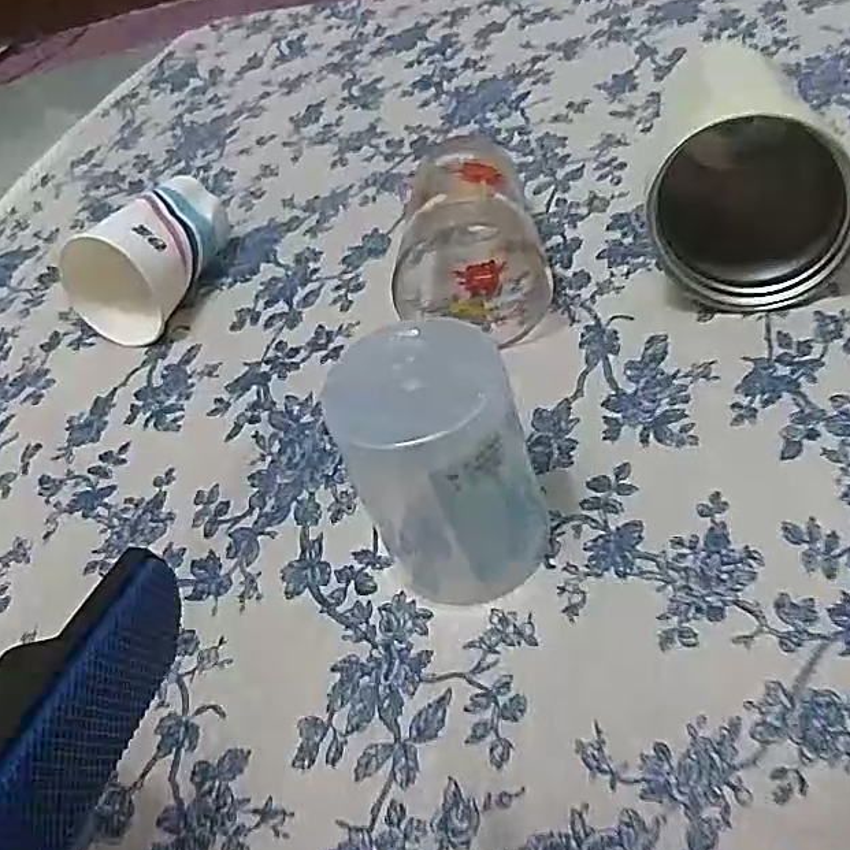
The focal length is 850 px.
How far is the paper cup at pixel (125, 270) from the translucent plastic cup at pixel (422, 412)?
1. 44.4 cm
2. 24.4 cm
2
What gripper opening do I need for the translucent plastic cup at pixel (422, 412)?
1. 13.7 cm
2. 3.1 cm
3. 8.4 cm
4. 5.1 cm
4
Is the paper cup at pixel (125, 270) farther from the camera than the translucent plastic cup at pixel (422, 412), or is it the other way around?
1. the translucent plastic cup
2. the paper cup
2
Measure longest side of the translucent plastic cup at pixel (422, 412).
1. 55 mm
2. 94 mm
2
